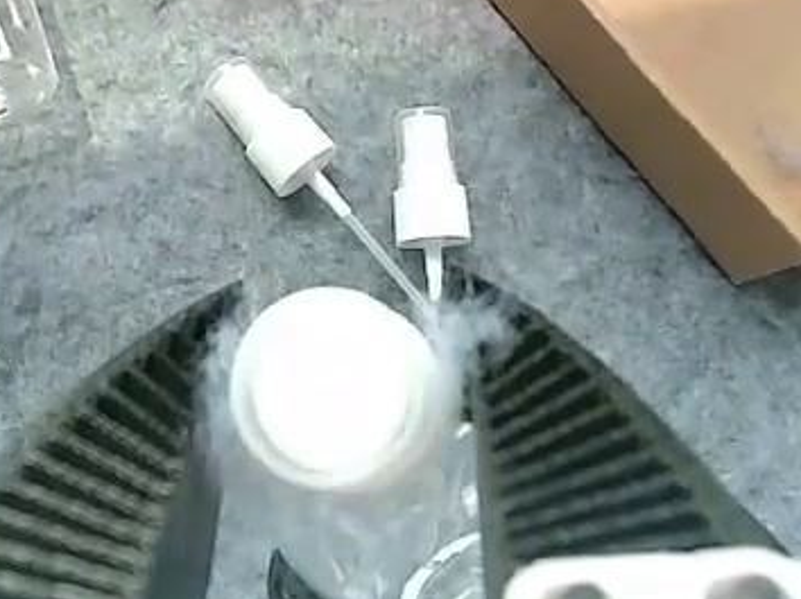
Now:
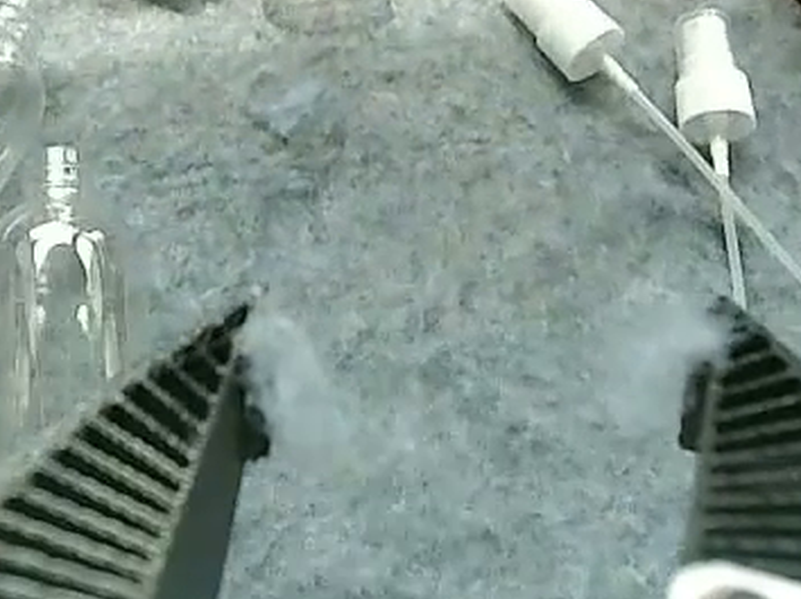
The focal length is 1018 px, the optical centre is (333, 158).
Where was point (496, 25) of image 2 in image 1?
[206, 130]
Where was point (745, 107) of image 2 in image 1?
[459, 227]
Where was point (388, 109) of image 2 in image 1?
[86, 256]
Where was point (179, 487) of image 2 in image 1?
on the gripper
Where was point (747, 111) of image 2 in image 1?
[461, 231]
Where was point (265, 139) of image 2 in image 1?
out of view
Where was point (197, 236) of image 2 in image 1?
out of view
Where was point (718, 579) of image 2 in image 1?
on the gripper
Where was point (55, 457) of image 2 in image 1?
on the gripper
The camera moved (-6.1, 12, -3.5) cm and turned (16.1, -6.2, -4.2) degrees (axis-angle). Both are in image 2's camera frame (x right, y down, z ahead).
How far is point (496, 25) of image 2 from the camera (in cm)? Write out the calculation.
Match in image 1: (206, 130)
Lens distortion: small
Without the rotation = (206, 130) rotated by (-16.1, 6.2, 4.2) degrees = (307, 415)
Shift in y = 415 - 25 = 390 px
Pixels from centre = 415 - 158 = 257 px
Depth = (focal length · move down - pixels from centre · move ahead) / shift = (1018 · 12 - 257 · (-3.5)) / 390 = (12216 - (-899.5)) / 390 = 13115.5 / 390 = 33.6 cm
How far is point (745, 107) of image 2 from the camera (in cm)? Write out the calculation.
Match in image 1: (459, 227)
Lens distortion: small
Without the rotation = (459, 227) rotated by (-16.1, 6.2, 4.2) degrees = (568, 547)
Shift in y = 547 - 107 = 440 px
Pixels from centre = 547 - 158 = 389 px
Depth = (focal length · move down - pixels from centre · move ahead) / shift = (1018 · 12 - 389 · (-3.5)) / 440 = (12216 - (-1361.5)) / 440 = 13577.5 / 440 = 30.9 cm
